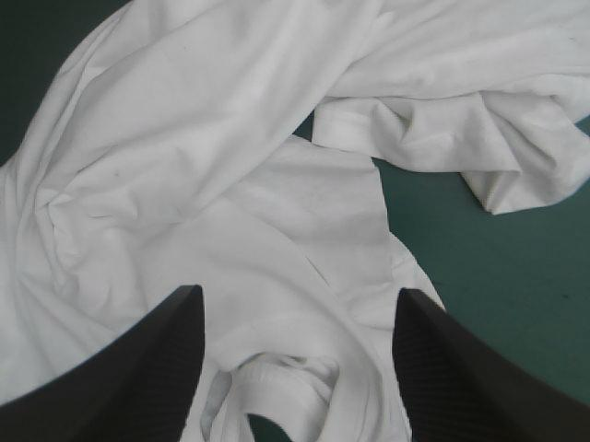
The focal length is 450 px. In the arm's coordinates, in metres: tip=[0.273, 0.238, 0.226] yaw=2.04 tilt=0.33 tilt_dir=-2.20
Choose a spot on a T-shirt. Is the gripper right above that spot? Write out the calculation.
T-shirt: at (185, 166)
Where the gripper would land: (332, 243)
Gap right in the picture ≈ -0.082 m
Gap up in the picture ≈ 0.040 m
Picture right, in the arm's axes = (cos(yaw), sin(yaw)) = (cos(2.04), sin(2.04)) = (-0.452, 0.892)
Picture up, in the arm's axes = (-sin(yaw), cos(yaw)) = (-0.892, -0.452)
Move = gap right * picture right + gap up * picture up = -0.082 * (-0.452, 0.892) + 0.040 * (-0.892, -0.452) = (0.001, -0.091) m
Target = tip + move = (0.273, 0.238) + (0.001, -0.091) = (0.274, 0.147) m
Length of the move = sqrt(0.001^2 + (-0.091)^2) = 0.091 m
Lined up (within 0.02 m)? 0.091 >= 0.02, so no
